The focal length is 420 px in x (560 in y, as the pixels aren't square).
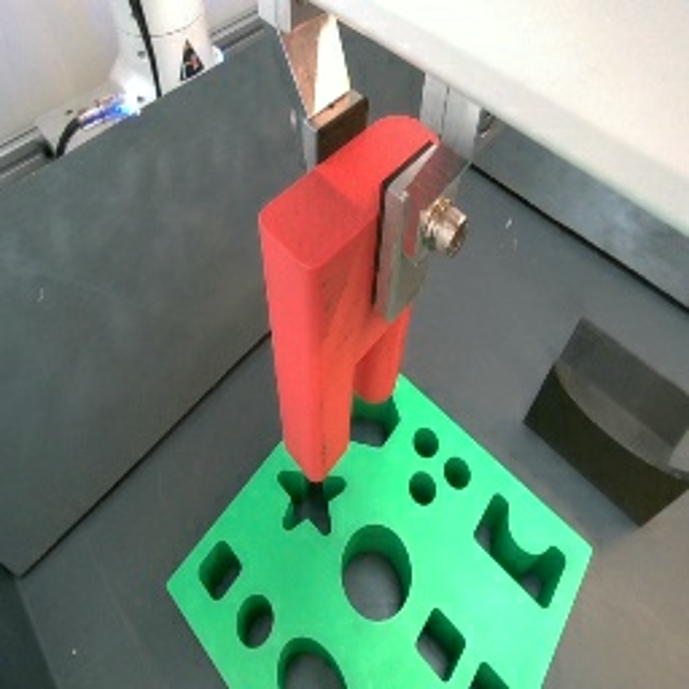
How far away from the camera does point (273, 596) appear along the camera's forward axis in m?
0.306

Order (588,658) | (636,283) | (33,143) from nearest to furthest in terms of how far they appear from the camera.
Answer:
(588,658)
(636,283)
(33,143)

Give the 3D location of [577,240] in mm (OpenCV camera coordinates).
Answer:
(317, -105, 550)

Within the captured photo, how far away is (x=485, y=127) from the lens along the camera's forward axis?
10.4 cm

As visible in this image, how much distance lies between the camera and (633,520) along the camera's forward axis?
379 mm

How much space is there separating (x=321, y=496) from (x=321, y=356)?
272mm

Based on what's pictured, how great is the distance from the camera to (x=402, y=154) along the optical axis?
14.0 cm

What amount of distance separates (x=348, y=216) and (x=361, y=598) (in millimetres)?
289

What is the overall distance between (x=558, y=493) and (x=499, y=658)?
153 millimetres

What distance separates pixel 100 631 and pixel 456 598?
0.284 meters

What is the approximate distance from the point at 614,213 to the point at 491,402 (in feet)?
0.861

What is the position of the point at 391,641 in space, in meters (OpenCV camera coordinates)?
(0.038, 0.154, 0.292)

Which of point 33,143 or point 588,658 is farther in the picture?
point 33,143

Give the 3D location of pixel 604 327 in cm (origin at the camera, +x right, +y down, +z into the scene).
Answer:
(30.8, -1.8, 48.1)

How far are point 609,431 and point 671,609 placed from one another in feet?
0.383

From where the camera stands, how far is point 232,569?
35.7cm

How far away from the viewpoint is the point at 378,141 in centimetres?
14.2

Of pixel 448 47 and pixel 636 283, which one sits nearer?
pixel 448 47

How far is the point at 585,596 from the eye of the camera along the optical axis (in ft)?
1.150

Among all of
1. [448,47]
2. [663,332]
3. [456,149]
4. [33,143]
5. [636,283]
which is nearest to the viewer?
[448,47]

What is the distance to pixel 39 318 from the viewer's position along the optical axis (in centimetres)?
34.7

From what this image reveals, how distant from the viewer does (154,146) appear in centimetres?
39.7
